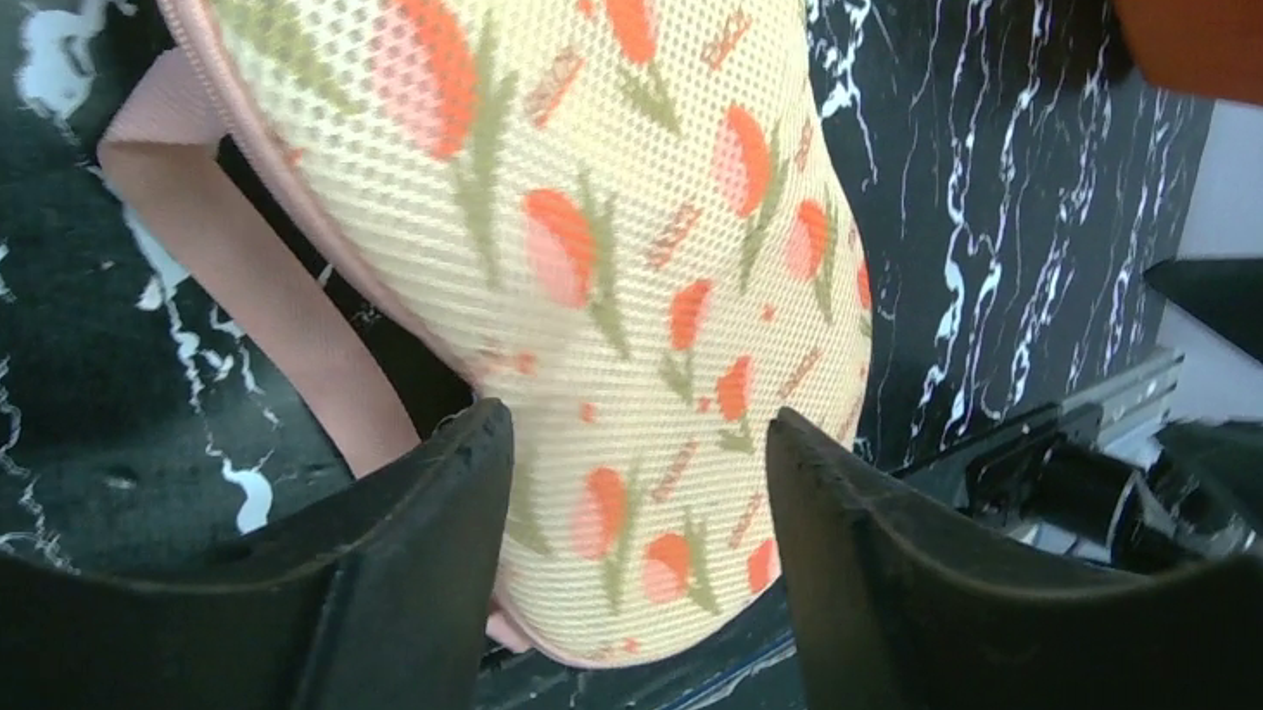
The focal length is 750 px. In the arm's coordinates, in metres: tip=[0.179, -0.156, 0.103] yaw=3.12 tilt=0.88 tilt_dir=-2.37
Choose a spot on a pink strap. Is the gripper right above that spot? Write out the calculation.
Pink strap: at (258, 277)
Going straight down, the gripper lands at: (546, 372)
Error right in the picture ≈ -0.046 m
Error up in the picture ≈ 0.019 m
Picture right, in the arm's axes = (cos(yaw), sin(yaw)) = (cos(3.12), sin(3.12)) = (-1.000, 0.022)
Picture up, in the arm's axes = (-sin(yaw), cos(yaw)) = (-0.022, -1.000)
Move = error right × picture right + error up × picture up = -0.046 × (-1.000, 0.022) + 0.019 × (-0.022, -1.000) = (0.046, -0.020) m
Target = tip + move = (0.179, -0.156) + (0.046, -0.020) = (0.225, -0.176) m
Length of the move = √(0.046² + (-0.020)²) = 0.050 m
Lined up (within 0.02 m)? 0.050 ≥ 0.02, so no
